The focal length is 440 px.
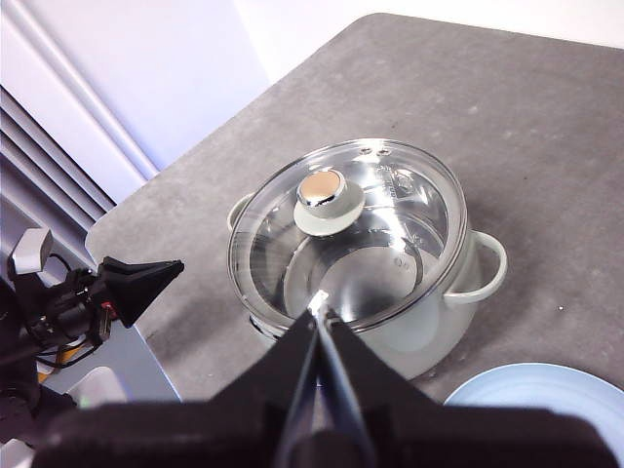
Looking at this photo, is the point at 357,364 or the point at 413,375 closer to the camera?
the point at 357,364

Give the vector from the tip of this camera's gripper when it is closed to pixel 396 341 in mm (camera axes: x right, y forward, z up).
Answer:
(66, 245, -68)

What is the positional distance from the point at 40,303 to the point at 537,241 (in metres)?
0.527

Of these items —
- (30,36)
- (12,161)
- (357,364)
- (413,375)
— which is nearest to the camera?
(357,364)

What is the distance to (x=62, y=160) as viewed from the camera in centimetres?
133.4

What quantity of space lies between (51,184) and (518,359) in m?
1.406

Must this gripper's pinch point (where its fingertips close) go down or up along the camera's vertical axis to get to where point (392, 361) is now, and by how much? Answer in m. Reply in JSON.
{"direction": "down", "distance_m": 0.090}

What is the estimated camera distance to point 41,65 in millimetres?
1175

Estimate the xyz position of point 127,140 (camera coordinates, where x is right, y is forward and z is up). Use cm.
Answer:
(-61.3, 140.7, 29.3)

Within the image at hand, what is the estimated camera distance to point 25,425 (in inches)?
18.00

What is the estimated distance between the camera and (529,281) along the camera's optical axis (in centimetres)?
47.2

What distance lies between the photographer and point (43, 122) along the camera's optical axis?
1.255 m

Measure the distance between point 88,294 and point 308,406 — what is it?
411 millimetres

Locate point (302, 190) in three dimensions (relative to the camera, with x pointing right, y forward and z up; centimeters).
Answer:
(-1.5, 38.1, 3.7)

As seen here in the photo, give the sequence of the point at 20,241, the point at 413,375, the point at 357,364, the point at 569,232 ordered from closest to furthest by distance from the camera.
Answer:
the point at 357,364 → the point at 413,375 → the point at 20,241 → the point at 569,232

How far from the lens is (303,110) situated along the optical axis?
82.1 cm

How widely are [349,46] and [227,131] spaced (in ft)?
1.019

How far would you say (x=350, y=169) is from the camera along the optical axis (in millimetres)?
488

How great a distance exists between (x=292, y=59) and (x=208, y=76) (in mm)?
298

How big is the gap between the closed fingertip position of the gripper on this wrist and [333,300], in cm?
38.9

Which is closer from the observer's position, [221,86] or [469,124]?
[469,124]

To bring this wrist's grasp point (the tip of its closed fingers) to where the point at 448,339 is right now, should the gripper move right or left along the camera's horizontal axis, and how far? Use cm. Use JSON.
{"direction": "right", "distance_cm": 12.1}

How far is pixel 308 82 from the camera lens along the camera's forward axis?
0.879m

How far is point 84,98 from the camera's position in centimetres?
127.6

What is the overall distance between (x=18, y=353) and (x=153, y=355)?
0.178 metres

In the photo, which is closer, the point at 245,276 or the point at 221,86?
the point at 245,276

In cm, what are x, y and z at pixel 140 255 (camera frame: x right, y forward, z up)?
(-28.6, 70.6, -3.7)
